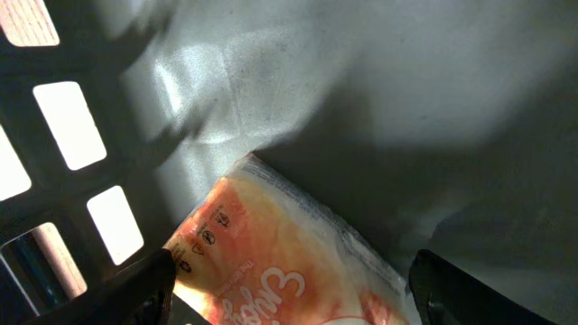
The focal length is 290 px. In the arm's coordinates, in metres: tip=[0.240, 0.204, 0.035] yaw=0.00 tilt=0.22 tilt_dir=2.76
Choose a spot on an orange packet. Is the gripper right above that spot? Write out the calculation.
Orange packet: at (270, 262)
Spot straight below the gripper: (288, 266)
Gap right in the picture ≈ -0.003 m
Gap up in the picture ≈ 0.008 m
Picture right, in the arm's axes = (cos(yaw), sin(yaw)) = (cos(0.00), sin(0.00)) = (1.000, 0.000)
Picture up, in the arm's axes = (-sin(yaw), cos(yaw)) = (0.000, 1.000)
Move = gap right · picture right + gap up · picture up = -0.003 · (1.000, 0.000) + 0.008 · (0.000, 1.000) = (-0.003, 0.008) m
Target = tip + move = (0.240, 0.204) + (-0.003, 0.008) = (0.237, 0.212) m
Distance to move = √((-0.003)² + 0.008²) = 0.009 m
Lined up (within 0.02 m)? 0.009 < 0.02, so yes
